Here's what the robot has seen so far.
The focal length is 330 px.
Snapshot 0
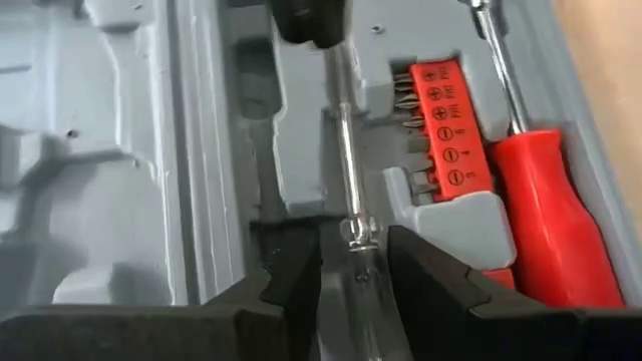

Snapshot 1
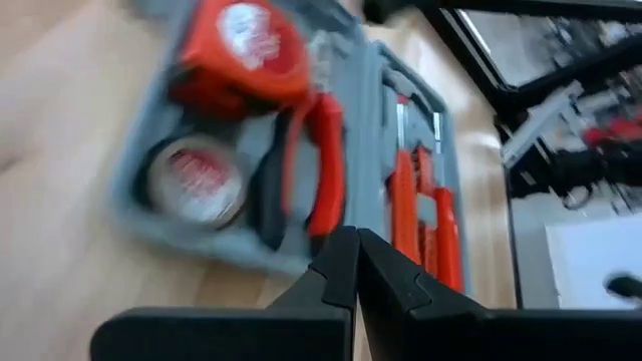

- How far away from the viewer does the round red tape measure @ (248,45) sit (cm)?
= 15.0
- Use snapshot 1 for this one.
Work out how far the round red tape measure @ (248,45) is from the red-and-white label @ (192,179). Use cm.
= 6.6
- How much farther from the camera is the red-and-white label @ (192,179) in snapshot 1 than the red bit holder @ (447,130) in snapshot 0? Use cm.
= 3.8
